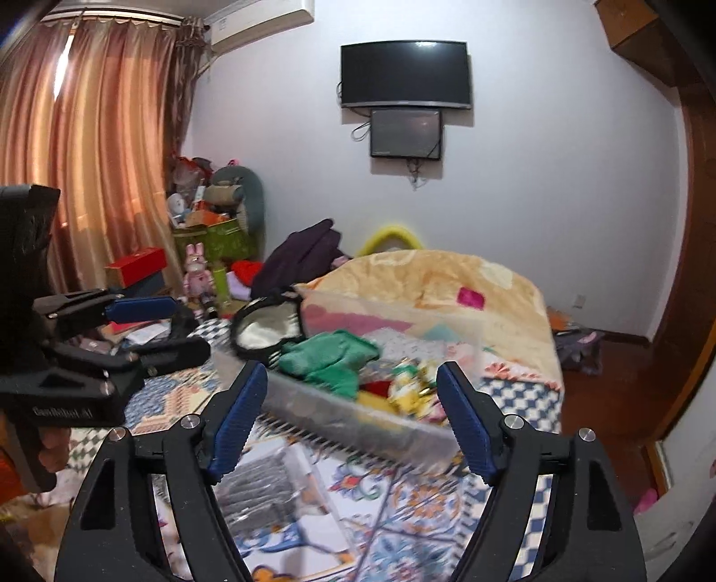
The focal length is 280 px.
Query: Not the pixel distance, the real one: how far is the spot at pixel x=122, y=284 from the spot at pixel x=404, y=304 in cm? Number only.
Result: 109.0
Query: Point to a peach blanket, then give the depth in cm.
Result: x=448, y=282, 78.5 centimetres
Query: Would you say the green cloth sits under 32 centimetres away from the camera? Yes or no?
Result: yes
